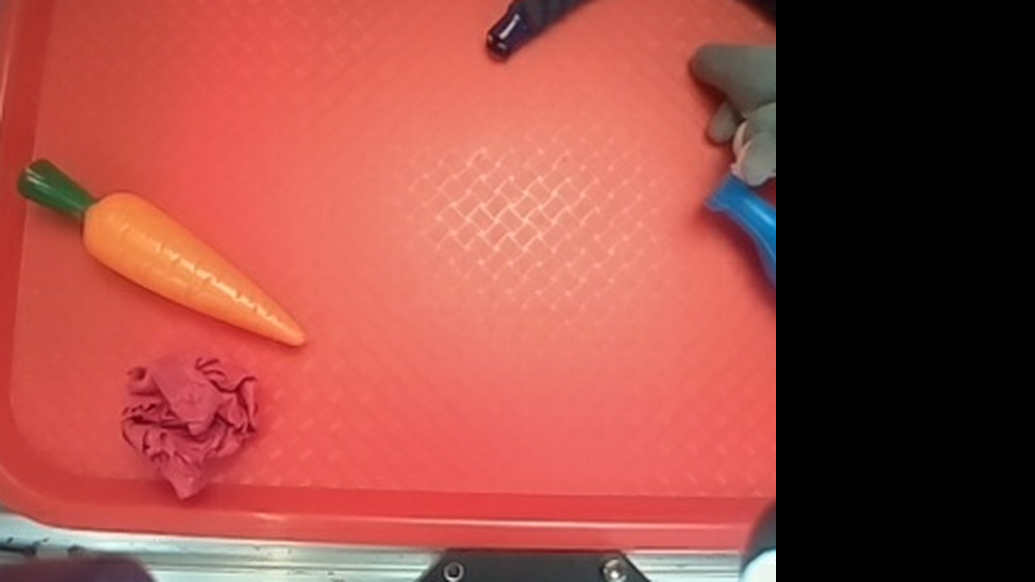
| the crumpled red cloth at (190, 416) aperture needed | 48 millimetres |
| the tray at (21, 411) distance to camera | 291 millimetres |
